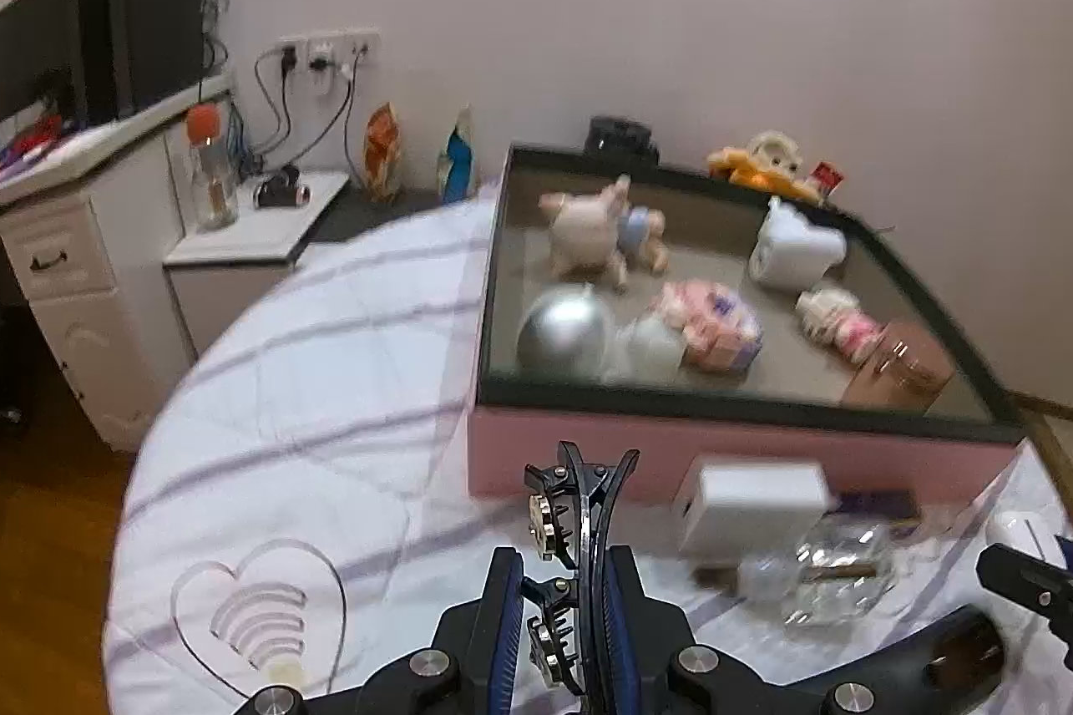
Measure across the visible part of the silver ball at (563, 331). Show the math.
Actual size ≈ 3.4 cm
Endpoints: (521, 329), (607, 335)
Size in pixels = √((607 − 521)² + (335 − 329)²) = 86 px
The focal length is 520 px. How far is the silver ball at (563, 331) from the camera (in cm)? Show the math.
Depth = focal length × actual size / size in pixels = 520 × 3.4 / 86 = 20.6 cm
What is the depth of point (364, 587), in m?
0.16
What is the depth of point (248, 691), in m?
0.12
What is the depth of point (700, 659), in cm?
7.5
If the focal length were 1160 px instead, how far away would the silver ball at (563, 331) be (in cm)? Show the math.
Depth = focal length × actual size / size in pixels = 1160 × 3.4 / 86 = 45.9 cm
